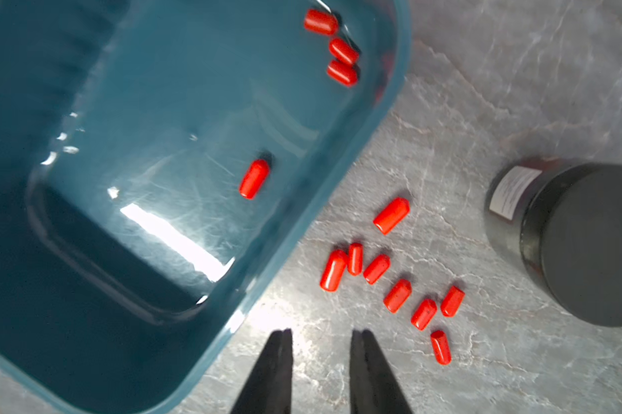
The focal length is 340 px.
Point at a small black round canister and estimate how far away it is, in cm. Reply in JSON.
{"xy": [615, 244], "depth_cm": 14.9}
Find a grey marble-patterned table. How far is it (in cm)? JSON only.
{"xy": [615, 389], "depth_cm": 21.4}
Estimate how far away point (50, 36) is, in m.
0.181
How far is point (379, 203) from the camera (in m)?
0.210
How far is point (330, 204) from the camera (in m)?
0.211
